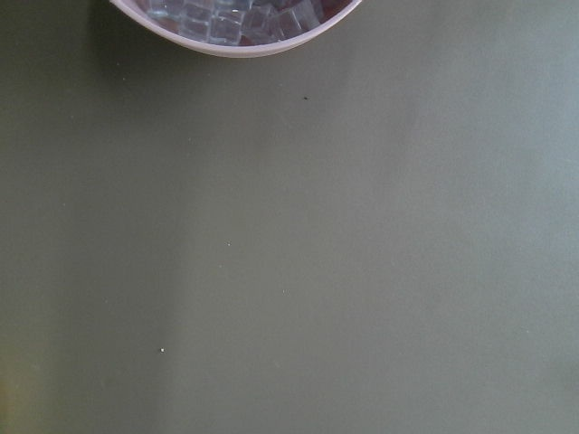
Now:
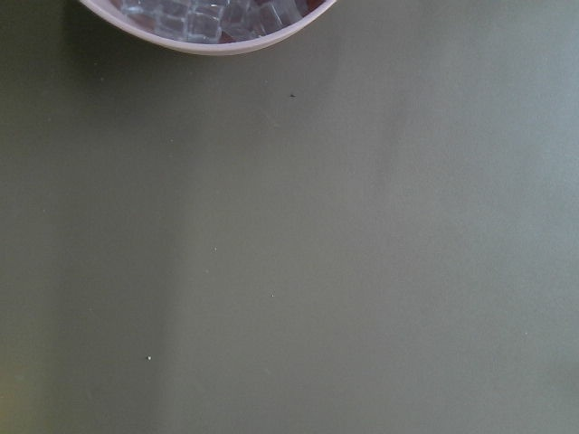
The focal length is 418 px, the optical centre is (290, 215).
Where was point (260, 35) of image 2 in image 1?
[279, 40]
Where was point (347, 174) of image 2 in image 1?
[357, 175]
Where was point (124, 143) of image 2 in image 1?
[143, 141]
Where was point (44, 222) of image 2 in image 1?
[64, 216]
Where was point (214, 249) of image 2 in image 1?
[228, 244]
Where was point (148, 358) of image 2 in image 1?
[161, 350]
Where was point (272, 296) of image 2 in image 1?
[283, 291]
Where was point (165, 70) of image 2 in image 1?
[184, 72]
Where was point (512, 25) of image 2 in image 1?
[516, 35]
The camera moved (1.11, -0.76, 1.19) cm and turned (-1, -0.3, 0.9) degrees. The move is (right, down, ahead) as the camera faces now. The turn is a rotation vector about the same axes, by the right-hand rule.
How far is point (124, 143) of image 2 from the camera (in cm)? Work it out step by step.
Same point in image 1: (143, 141)
Lens distortion: small
Without the rotation = (143, 141) rotated by (1, 0.3, -0.9) degrees = (144, 136)
Shift in x = 144 - 124 = 20 px
Pixels from centre = 144 - 290 = -146 px
Depth = (focal length · move right - pixels from centre · move ahead) / shift = (418 · 1.11 - (-146) · 1.19) / 20 = (463.98 - (-173.74)) / 20 = 637.72 / 20 = 31.9 cm
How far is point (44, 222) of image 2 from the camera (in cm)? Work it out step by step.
Same point in image 1: (64, 216)
Lens distortion: small
Without the rotation = (64, 216) rotated by (1, 0.3, -0.9) degrees = (67, 212)
Shift in x = 67 - 44 = 23 px
Pixels from centre = 67 - 290 = -223 px
Depth = (focal length · move right - pixels from centre · move ahead) / shift = (418 · 1.11 - (-223) · 1.19) / 23 = (463.98 - (-265.37)) / 23 = 729.35 / 23 = 31.7 cm
